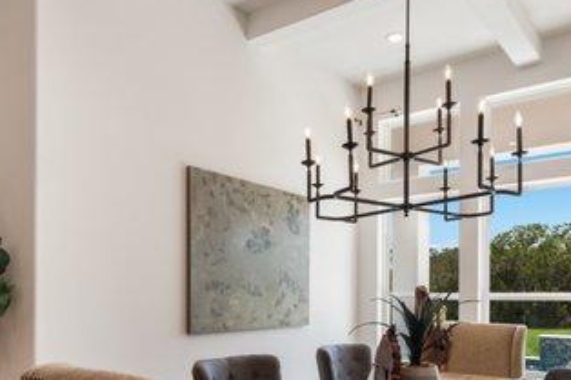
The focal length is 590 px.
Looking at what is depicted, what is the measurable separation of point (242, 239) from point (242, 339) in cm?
74

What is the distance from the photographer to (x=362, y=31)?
15.9 ft

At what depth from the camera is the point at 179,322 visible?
381 centimetres

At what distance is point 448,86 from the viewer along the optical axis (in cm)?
241

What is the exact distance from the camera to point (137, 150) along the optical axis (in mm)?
3662

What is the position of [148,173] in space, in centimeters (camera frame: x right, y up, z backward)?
(-86, 10, -371)

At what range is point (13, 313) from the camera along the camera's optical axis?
3141mm

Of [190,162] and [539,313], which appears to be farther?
[539,313]

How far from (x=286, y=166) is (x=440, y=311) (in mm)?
2476

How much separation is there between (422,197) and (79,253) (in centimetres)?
346

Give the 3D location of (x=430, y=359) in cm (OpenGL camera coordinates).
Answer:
(73, -86, -295)

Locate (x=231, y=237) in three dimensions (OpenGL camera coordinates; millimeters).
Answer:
(-388, -346, -4259)

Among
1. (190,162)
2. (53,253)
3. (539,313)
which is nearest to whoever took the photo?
(53,253)

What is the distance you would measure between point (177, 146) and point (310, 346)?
2208 mm

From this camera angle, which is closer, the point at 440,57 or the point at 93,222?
the point at 93,222

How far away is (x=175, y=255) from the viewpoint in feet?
12.6

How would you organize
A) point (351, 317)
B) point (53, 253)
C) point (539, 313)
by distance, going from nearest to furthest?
1. point (53, 253)
2. point (539, 313)
3. point (351, 317)

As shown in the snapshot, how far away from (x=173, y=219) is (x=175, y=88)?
2.91 feet

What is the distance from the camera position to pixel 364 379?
12.5 ft

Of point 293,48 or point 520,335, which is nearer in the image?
point 520,335

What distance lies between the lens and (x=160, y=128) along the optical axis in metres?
3.84

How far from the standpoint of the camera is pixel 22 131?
10.5 feet

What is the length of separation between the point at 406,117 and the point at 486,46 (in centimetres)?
303
